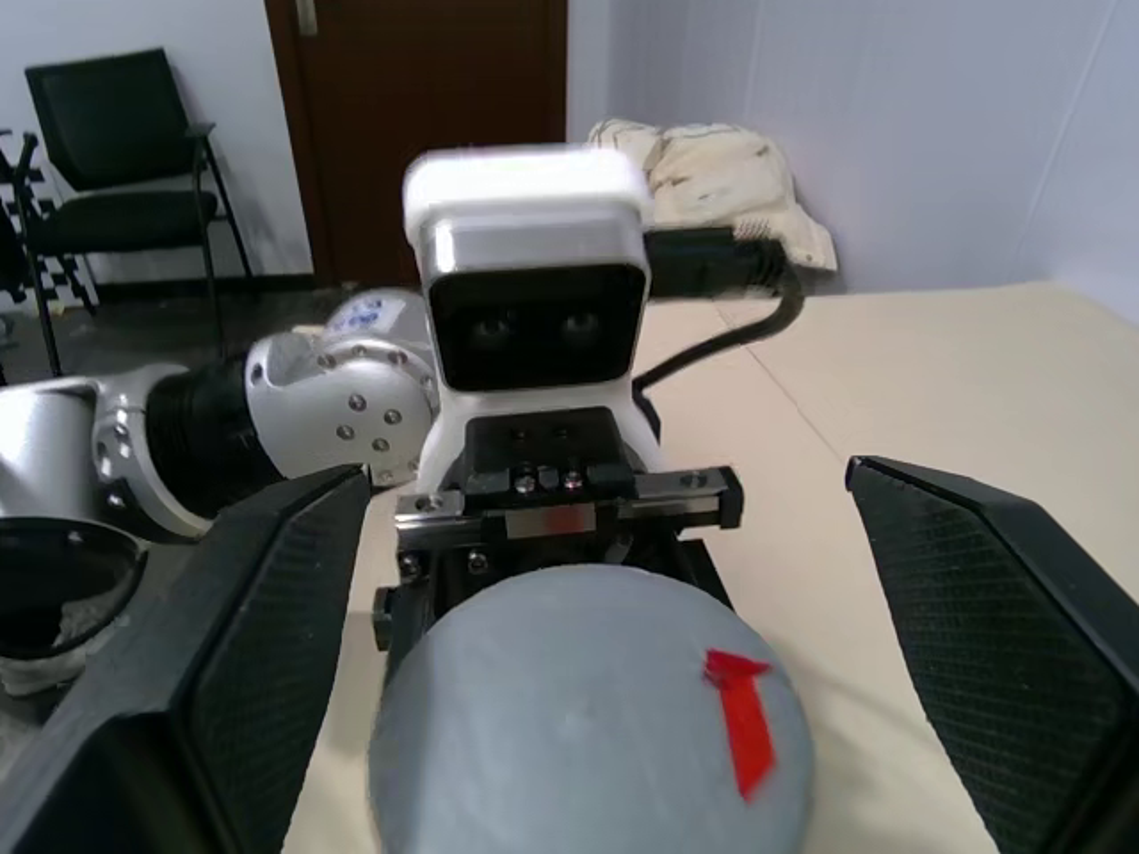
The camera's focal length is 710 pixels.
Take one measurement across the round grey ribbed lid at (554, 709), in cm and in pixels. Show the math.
True size ≈ 5.5 cm
Opposite edges: (381, 709), (799, 709)
Apparent size = 799 − 381 = 418 px
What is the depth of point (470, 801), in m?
0.08
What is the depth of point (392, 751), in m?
0.09
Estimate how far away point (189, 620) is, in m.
0.06
